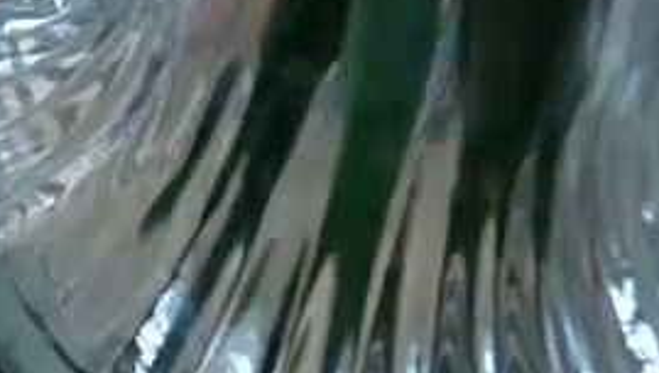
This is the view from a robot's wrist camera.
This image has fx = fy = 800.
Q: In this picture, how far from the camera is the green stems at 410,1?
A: I'd say 5.6 centimeters.
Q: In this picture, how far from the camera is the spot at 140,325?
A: I'd say 6.2 centimeters.
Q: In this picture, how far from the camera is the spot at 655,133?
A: I'd say 6.9 centimeters.
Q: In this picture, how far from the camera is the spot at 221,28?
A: I'd say 6.2 centimeters.
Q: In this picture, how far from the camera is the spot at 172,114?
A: I'd say 6.4 centimeters.
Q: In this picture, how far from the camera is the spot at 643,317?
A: I'd say 6.6 centimeters.
